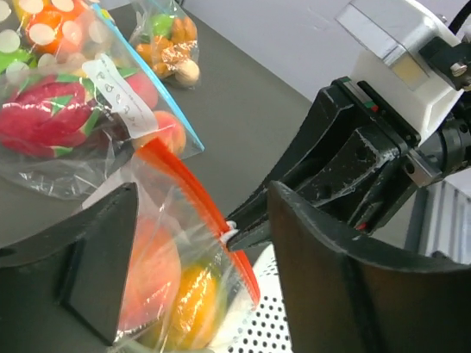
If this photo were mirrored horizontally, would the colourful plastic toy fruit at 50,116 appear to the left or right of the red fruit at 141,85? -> right
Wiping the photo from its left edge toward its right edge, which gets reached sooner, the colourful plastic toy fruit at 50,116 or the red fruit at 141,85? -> the colourful plastic toy fruit
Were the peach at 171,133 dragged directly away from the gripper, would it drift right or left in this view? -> left
